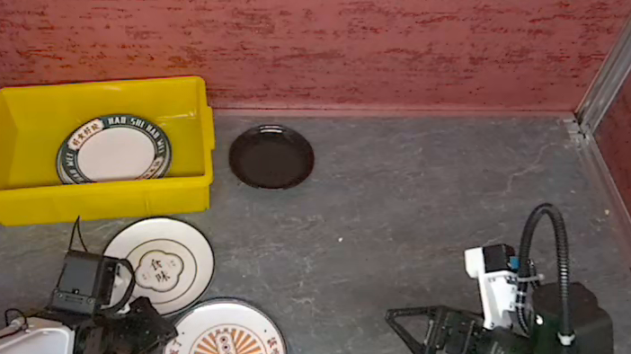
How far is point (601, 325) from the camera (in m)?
0.582
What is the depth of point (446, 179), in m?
1.157
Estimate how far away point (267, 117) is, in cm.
125.6
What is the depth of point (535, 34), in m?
1.147
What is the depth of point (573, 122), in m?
1.285
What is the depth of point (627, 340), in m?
0.960
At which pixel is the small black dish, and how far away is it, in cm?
(269, 154), 116.7 cm
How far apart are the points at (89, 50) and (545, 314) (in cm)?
87.5
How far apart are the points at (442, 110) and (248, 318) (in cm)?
61.5
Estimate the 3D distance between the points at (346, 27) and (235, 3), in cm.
19.8
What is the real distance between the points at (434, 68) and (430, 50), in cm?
4.6
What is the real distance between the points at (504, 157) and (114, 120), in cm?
71.7
